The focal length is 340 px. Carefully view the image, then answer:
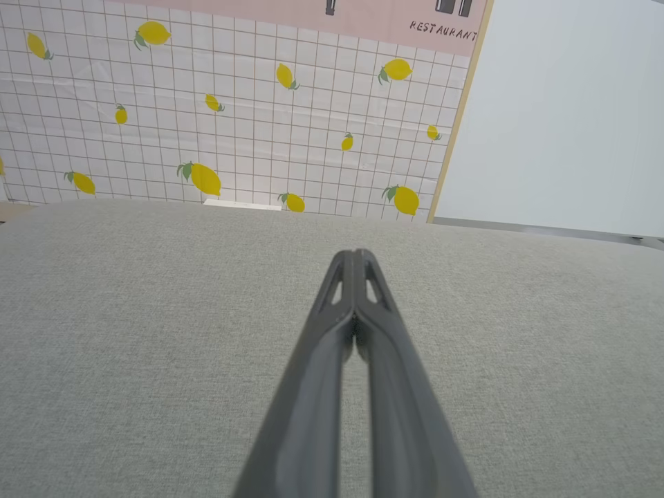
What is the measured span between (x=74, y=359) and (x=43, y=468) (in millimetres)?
75

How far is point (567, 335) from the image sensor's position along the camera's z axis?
1.043ft

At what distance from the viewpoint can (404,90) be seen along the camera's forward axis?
85.8 cm

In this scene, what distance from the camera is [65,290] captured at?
0.30m

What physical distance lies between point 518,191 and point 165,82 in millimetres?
1161

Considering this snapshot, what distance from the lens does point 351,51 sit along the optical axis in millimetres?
808

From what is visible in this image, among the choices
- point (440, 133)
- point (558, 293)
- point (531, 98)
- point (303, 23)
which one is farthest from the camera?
point (531, 98)

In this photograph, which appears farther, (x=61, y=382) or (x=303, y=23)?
(x=303, y=23)

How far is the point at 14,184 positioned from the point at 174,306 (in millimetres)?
1027

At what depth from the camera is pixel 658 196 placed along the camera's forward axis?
4.048 feet

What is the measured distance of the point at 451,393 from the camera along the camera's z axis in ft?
0.82

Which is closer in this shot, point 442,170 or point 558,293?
point 558,293

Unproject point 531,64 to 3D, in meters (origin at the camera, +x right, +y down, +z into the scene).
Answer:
(0.598, -0.555, 0.964)

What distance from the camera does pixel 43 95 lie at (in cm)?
81.4

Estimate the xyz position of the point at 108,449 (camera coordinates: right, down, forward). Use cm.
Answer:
(-12.9, 11.6, 19.5)

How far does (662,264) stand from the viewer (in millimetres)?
506

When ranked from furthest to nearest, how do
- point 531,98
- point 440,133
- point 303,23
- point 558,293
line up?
1. point 531,98
2. point 440,133
3. point 303,23
4. point 558,293

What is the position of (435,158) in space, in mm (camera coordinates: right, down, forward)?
(296, -262, 955)

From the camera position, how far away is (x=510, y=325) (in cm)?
32.0

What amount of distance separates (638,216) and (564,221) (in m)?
0.32

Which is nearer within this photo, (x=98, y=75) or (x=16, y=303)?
(x=16, y=303)

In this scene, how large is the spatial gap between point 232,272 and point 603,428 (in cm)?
33.5

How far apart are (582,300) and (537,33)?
929 mm
